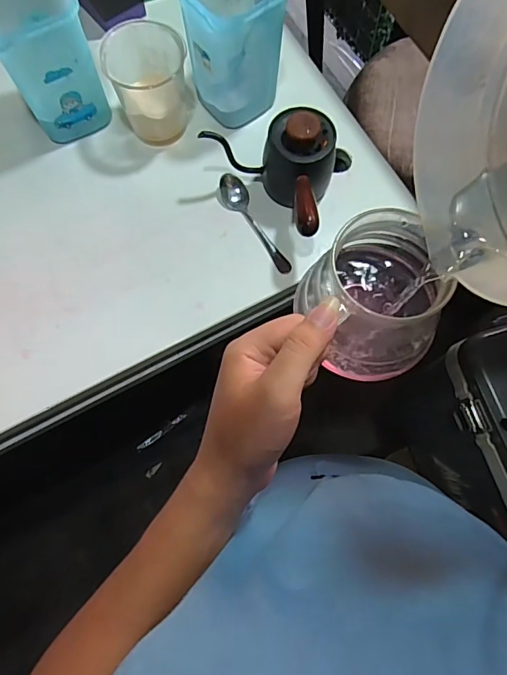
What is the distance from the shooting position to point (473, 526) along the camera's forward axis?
318mm

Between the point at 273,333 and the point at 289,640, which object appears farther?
the point at 273,333

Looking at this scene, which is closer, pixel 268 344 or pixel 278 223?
pixel 268 344

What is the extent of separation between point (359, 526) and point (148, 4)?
2.271 ft

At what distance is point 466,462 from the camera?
2.553ft

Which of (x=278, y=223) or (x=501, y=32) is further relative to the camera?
(x=278, y=223)

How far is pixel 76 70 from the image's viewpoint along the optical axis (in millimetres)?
492

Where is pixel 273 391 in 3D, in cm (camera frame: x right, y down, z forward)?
(1.1, 3.0, 25.2)

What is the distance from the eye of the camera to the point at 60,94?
1.659ft

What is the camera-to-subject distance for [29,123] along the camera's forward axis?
549 mm

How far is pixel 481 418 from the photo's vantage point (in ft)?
1.984

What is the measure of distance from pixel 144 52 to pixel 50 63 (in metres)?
0.103

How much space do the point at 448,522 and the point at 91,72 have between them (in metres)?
0.551

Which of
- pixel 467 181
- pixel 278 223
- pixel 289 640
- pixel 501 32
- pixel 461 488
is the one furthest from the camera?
pixel 461 488

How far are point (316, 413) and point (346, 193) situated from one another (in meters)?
0.954

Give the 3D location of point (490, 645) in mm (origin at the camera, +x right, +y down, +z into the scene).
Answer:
(103, 135, 202)

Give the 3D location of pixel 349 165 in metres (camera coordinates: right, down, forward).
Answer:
(0.119, -0.213, 0.572)

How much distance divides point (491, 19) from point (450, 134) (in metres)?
0.055

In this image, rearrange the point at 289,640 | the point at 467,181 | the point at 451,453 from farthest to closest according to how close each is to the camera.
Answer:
the point at 451,453 > the point at 467,181 > the point at 289,640

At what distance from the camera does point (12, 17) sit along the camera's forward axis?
0.483 m

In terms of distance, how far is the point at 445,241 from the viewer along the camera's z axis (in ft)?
0.903

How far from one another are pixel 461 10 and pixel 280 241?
12.46 inches

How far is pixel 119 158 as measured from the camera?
0.567 m
